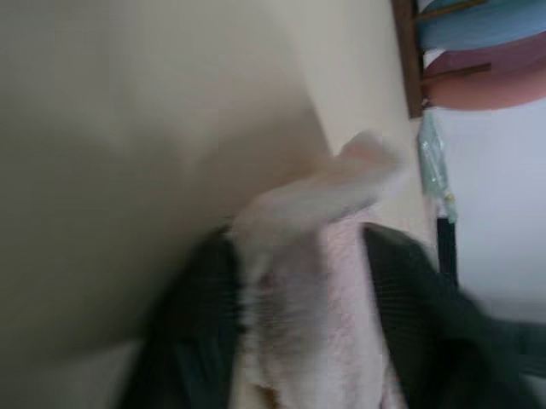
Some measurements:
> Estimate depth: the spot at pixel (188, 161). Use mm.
82 millimeters.
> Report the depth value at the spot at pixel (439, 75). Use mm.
415 millimeters.
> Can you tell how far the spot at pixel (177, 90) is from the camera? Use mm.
80 millimeters.
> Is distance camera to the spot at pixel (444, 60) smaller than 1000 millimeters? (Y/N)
Y.
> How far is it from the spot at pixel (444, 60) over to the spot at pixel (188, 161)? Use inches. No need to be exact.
18 inches.
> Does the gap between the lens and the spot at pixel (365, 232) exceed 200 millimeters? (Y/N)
N.
